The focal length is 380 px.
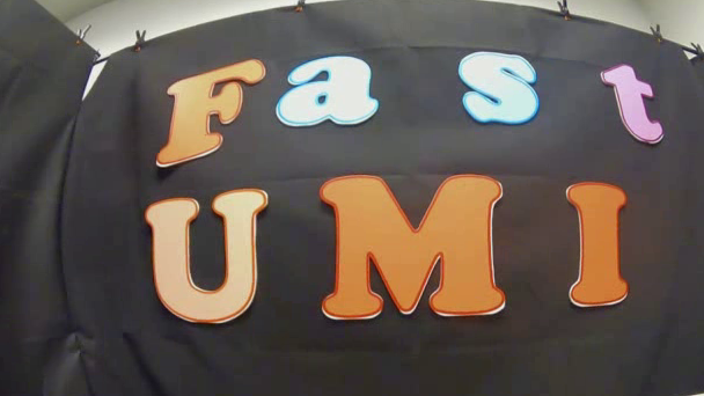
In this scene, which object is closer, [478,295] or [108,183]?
[478,295]

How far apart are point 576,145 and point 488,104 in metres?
0.207

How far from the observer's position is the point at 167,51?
0.882m

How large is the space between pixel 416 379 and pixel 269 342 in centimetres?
28.8

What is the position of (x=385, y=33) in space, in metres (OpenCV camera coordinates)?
(0.062, -0.455, 0.807)

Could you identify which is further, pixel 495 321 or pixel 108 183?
pixel 108 183

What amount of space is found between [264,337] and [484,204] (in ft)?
1.641

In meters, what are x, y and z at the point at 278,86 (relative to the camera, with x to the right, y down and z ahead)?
(-0.167, -0.289, 0.791)

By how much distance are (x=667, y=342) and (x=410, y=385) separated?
58.4 cm

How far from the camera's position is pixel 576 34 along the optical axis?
2.524 feet

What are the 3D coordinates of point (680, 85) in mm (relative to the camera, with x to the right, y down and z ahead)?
(891, -450, 703)

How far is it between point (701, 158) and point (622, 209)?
1.205ft

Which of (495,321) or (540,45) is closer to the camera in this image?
(495,321)

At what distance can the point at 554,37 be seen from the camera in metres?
0.768

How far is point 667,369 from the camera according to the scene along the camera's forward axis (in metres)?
0.501

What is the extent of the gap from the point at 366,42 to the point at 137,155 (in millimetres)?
609

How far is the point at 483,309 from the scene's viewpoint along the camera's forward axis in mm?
601

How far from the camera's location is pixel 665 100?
69.0 cm

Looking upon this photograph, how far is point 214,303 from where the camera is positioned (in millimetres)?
666

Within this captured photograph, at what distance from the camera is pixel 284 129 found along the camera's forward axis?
0.750m

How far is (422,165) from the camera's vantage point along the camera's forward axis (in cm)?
68.8
